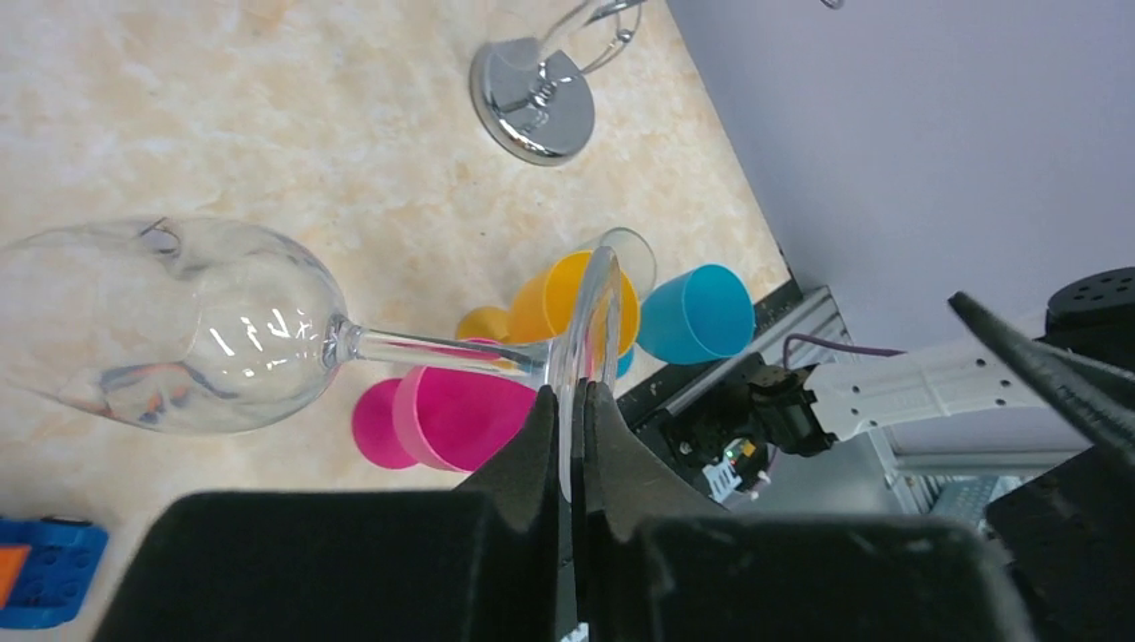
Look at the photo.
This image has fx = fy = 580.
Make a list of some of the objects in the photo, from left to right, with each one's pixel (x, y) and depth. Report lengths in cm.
- pink plastic cup: [374, 435]; 46.6 cm
- pink plastic cup: [445, 419]; 34.1 cm
- yellow plastic cup: [489, 323]; 54.2 cm
- yellow plastic cup: [542, 309]; 39.4 cm
- chrome metal stand: [544, 114]; 61.9 cm
- blue plastic cup: [706, 313]; 52.7 cm

